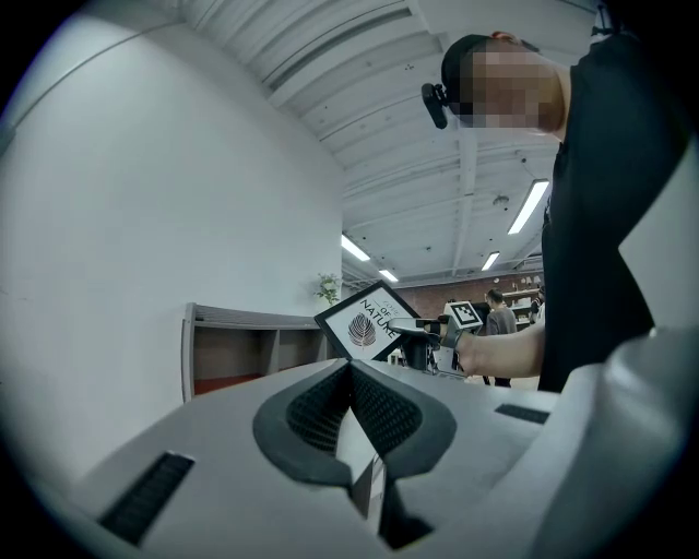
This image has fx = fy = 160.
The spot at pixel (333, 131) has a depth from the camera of 126cm.
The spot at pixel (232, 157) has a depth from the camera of 59cm.
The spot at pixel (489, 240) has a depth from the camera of 323cm.
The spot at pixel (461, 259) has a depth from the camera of 437cm.
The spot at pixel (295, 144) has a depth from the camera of 102cm.
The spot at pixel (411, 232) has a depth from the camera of 319cm.
